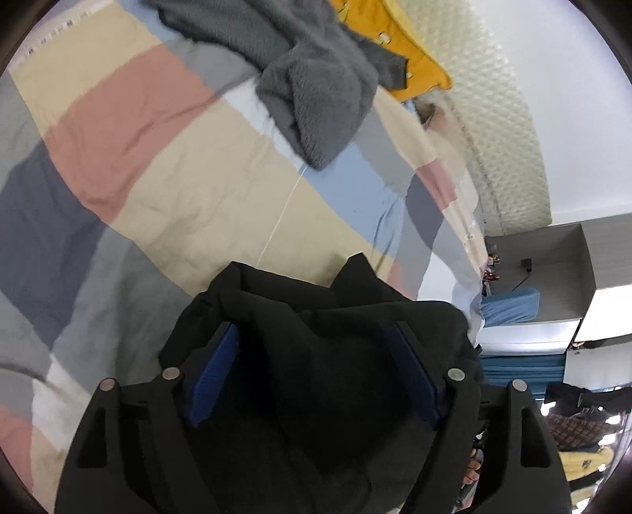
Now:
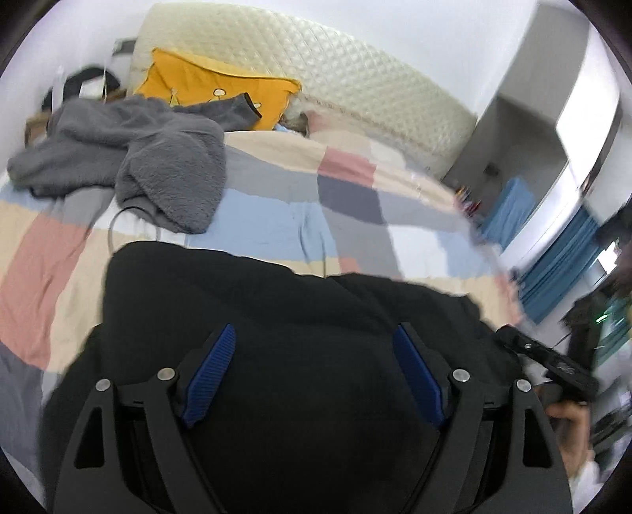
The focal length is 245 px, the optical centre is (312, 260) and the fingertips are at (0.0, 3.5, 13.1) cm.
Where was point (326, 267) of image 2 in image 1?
[382, 262]
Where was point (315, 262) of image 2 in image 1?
[377, 251]
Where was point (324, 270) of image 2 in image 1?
[379, 263]
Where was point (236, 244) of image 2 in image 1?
[336, 198]
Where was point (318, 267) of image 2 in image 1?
[376, 258]
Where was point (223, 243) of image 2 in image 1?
[327, 191]
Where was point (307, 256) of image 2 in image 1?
[375, 242]
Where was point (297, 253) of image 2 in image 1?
[371, 233]
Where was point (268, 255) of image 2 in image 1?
[353, 224]
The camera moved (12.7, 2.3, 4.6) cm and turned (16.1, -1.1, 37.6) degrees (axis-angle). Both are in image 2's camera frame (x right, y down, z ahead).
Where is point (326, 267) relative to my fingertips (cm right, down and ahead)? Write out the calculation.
Same point in image 1: (382, 262)
Lens distortion: small
Corrected for the turn = (382, 262) rotated by (-16.1, 1.1, -37.6) degrees = (396, 281)
Shift in x = 396 − 326 = 70 px
Pixels from centre = 396 − 312 = 84 px
Depth = (focal length × move right − pixels from centre × move ahead) ÷ shift = (245 × 12.7 − 84 × 4.6) ÷ 70 = (3111.5 − 386.4) ÷ 70 = 2725.1 ÷ 70 = 38.9 cm
Right of the camera = (x − centre x) × depth ÷ focal length = (326 − 312) × 38.9 ÷ 245 = 2.2 cm
Down from the camera = (y − centre y) × depth ÷ focal length = (267 − 260) × 38.9 ÷ 245 = 1.1 cm
Offset = (right, down, depth) − fingertips = (2.2, 1.1, 38.9) − (0.0, 3.5, 13.1) = (2.2, -2.4, 25.8) cm
Would the fingertips close on that exact spot? no
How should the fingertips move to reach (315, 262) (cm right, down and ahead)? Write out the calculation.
Same point in image 1: (377, 251)
Lens distortion: small
Corrected for the turn = (377, 251) rotated by (-16.1, 1.1, -37.6) degrees = (385, 276)
Shift in x = 385 − 315 = 70 px
Pixels from centre = 385 − 312 = 73 px
Depth = (focal length × move right − pixels from centre × move ahead) ÷ shift = (245 × 12.7 − 73 × 4.6) ÷ 70 = (3111.5 − 335.8) ÷ 70 = 2775.7 ÷ 70 = 39.7 cm
Right of the camera = (x − centre x) × depth ÷ focal length = (315 − 312) × 39.7 ÷ 245 = 0.5 cm
Down from the camera = (y − centre y) × depth ÷ focal length = (262 − 260) × 39.7 ÷ 245 = 0.3 cm
Offset = (right, down, depth) − fingertips = (0.5, 0.3, 39.7) − (0.0, 3.5, 13.1) = (0.5, -3.2, 26.6) cm
Would the fingertips close on that exact spot? no
